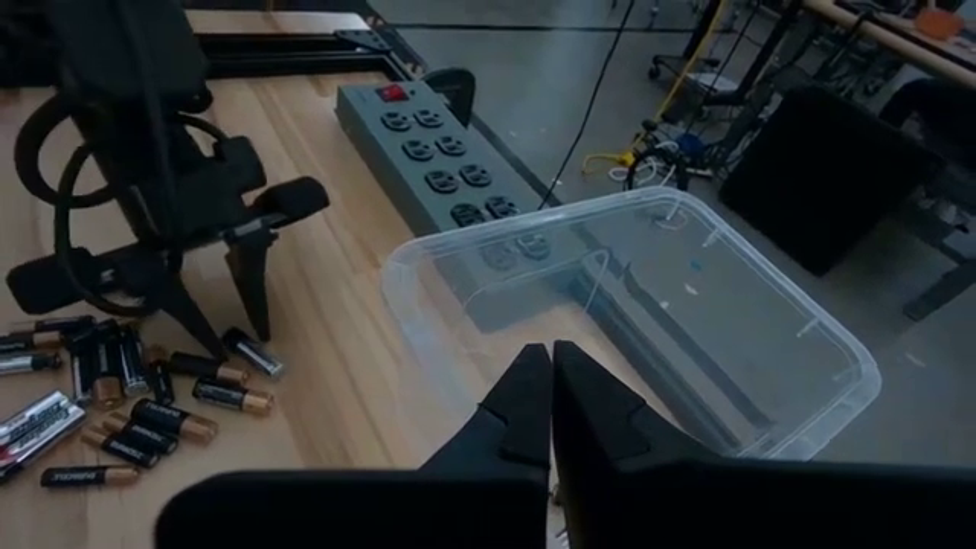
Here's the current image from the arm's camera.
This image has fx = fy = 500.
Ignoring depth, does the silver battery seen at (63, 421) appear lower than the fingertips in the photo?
Yes.

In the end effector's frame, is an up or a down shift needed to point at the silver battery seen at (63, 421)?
Down.

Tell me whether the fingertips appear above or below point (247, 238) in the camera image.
Below.

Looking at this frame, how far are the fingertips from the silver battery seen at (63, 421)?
Around 12.7 inches.

